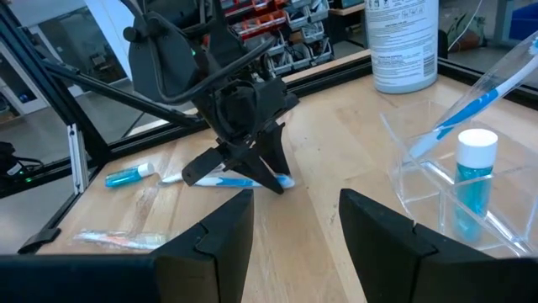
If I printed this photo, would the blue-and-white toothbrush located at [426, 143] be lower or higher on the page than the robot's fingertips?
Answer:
The blue-and-white toothbrush located at [426, 143] is higher in the photo.
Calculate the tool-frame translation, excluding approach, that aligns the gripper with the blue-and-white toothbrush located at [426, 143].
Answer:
Go 5.1in right and 0.9in down.
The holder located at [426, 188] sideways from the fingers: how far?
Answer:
It's 6.1in right.
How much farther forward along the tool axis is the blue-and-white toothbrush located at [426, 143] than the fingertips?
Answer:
5.3in more.
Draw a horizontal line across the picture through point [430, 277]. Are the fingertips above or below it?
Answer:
The fingertips appear above point [430, 277] in the picture.
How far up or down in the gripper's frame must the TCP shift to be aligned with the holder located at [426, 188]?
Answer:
The gripper should go 3.1in down.
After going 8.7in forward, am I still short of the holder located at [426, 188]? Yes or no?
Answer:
no
